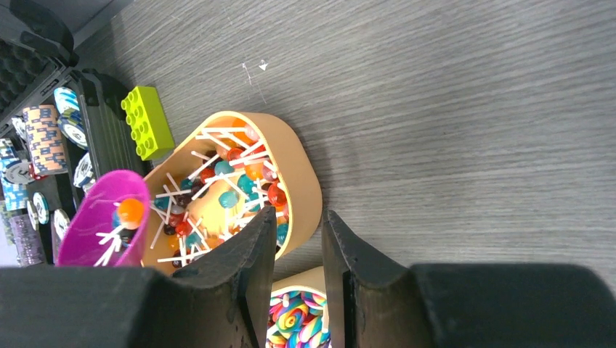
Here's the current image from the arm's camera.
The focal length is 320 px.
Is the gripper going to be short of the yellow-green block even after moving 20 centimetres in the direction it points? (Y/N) N
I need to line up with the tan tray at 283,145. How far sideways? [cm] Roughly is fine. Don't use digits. left: one centimetre
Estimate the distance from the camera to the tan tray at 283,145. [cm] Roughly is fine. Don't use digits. nineteen centimetres
